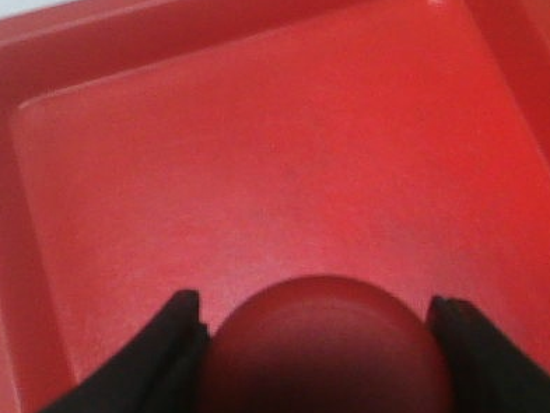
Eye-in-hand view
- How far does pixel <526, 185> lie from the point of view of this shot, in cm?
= 29.2
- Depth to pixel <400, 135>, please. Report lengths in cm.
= 30.2
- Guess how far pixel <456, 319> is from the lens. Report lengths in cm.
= 10.6
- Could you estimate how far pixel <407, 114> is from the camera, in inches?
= 12.0
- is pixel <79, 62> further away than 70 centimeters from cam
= no
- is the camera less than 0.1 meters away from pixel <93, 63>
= no
